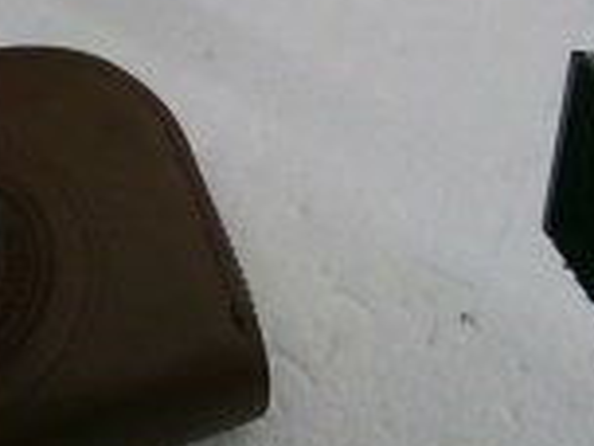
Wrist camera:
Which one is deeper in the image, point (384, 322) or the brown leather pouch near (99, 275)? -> Point (384, 322).
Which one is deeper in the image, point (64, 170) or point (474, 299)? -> Point (474, 299).
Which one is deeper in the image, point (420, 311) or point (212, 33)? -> Point (212, 33).
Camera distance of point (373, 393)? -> Approx. 16.7 centimetres.
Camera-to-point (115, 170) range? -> Approx. 15.3 centimetres.
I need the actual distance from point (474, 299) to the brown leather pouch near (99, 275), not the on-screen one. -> Approx. 8.1 centimetres.
